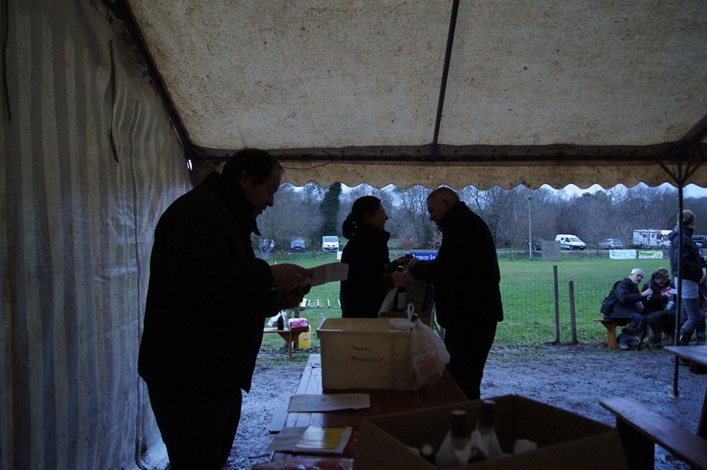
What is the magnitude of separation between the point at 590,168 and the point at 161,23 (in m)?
3.17

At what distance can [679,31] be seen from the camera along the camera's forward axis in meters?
2.47

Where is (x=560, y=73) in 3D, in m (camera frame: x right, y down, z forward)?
(1.29, -1.01, 2.75)

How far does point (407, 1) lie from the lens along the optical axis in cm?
228

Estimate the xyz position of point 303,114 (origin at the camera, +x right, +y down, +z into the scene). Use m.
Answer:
(-0.35, -0.84, 3.06)

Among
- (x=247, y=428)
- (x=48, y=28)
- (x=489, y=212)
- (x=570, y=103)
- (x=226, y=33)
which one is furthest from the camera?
(x=489, y=212)

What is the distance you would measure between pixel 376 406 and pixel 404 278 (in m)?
1.27

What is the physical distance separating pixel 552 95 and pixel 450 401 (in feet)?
7.64

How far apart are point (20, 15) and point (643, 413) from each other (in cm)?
328

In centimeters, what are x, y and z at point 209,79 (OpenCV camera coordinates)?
(-89, -96, 273)

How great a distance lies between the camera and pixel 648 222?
23.2 ft

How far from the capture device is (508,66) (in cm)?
269

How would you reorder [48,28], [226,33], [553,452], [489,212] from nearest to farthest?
1. [553,452]
2. [48,28]
3. [226,33]
4. [489,212]

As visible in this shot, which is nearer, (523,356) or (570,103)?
(570,103)

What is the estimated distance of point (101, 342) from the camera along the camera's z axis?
2.07 meters

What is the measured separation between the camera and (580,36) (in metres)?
2.50

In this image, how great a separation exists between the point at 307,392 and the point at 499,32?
7.15ft

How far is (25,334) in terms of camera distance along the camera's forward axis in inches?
58.7

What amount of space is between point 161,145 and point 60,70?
1.11m

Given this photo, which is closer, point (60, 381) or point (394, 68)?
point (60, 381)

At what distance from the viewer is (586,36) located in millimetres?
2504

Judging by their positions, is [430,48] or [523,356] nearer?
[430,48]

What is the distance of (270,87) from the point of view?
9.24ft
